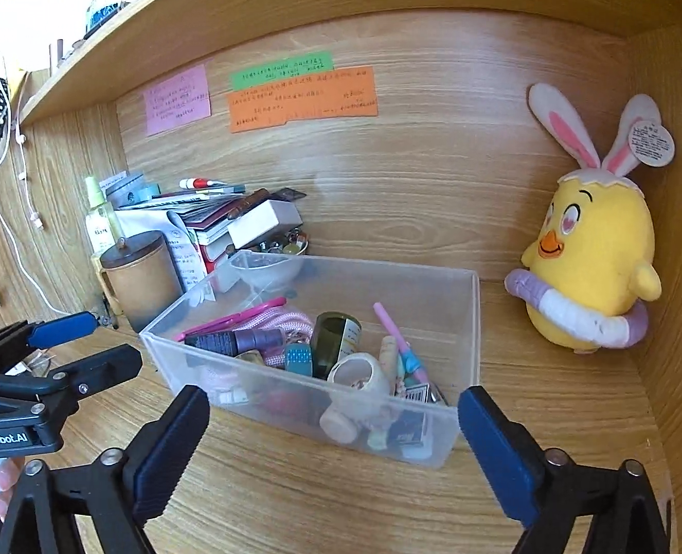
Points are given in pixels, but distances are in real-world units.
Straight-line distance, point (490, 340) to point (236, 83): 18 inches.
From the lens, point (236, 83) is about 14 inches away.
The nearer to the camera, of point (153, 325) and point (490, 340), is point (153, 325).
